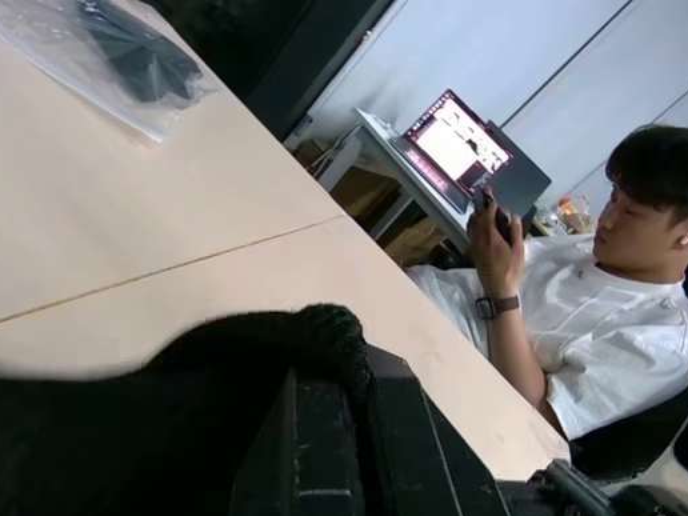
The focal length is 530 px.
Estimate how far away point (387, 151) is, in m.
1.421
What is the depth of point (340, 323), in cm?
8.7
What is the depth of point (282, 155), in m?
0.680
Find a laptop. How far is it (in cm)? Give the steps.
Location: (464, 150)
Edge pixels: (421, 117), (487, 181)
Span in pixels = sqrt((487 - 421)**2 + (181 - 117)**2) = 92 px
Actual span ~ 27.3 cm
Depth = focal length * actual span / span in pixels = 530 * 27.3 / 92 = 157.3 cm
